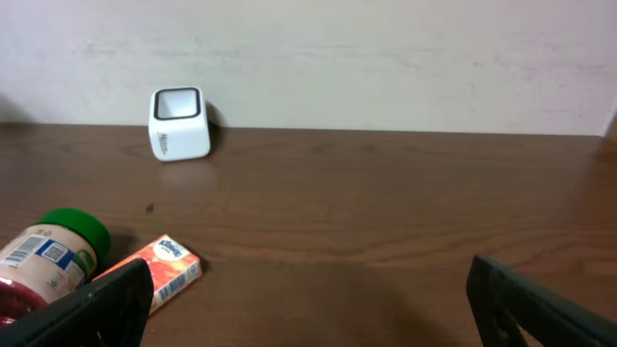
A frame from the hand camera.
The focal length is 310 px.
tool tip to the orange packet:
22 cm
sideways offset of the jar from fingertips:
left 20 cm
gripper advance to level with the jar:
12 cm
